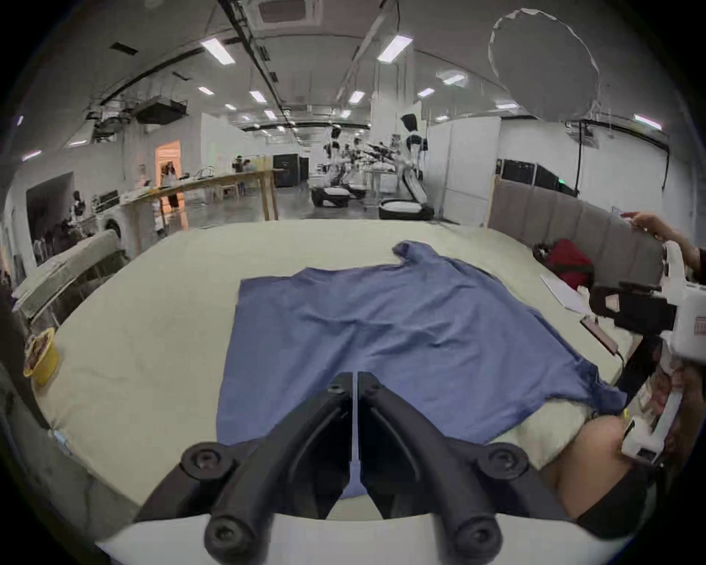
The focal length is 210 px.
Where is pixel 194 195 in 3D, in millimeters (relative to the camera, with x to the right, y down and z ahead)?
(-5056, -2793, 5036)

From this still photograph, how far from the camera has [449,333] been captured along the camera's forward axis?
33.9 centimetres

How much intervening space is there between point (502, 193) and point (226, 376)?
1.498 meters

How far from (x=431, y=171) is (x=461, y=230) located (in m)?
3.075

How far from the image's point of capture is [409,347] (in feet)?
1.018

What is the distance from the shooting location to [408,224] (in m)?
1.053

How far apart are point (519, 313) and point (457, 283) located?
0.177 meters

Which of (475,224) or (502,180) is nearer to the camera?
(502,180)

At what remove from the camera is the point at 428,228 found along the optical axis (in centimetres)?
100.2

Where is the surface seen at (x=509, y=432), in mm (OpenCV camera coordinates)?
(200, 192, 172)

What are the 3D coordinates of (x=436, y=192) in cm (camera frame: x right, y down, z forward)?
(149.5, -162.1, 335.2)

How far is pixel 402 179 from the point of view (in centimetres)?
245.3

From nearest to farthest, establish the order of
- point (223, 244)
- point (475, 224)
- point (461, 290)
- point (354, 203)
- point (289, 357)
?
point (289, 357) → point (461, 290) → point (223, 244) → point (475, 224) → point (354, 203)

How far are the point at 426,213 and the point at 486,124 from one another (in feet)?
5.360

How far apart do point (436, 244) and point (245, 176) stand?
158.7cm

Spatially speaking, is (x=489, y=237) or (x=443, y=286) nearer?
(x=443, y=286)

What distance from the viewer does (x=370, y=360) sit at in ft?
0.948

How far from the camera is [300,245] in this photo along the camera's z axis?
70.8 centimetres

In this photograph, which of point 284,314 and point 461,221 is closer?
point 284,314

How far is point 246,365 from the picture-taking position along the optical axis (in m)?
0.268

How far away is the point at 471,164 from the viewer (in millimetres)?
2390

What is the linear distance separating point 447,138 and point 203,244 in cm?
372.8

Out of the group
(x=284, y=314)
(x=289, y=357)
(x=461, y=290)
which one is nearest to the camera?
(x=289, y=357)
